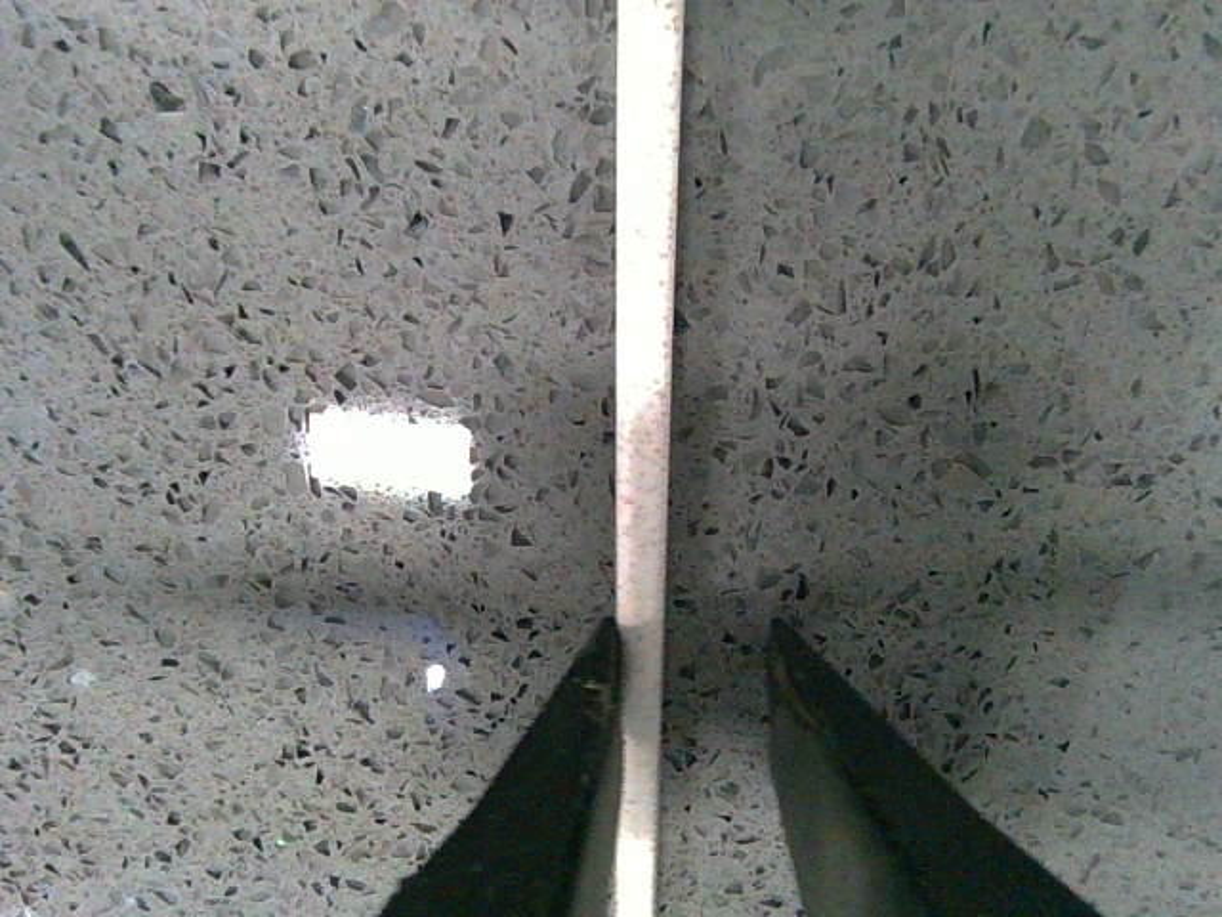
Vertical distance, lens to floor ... 92 millimeters
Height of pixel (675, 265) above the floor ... 0 millimeters
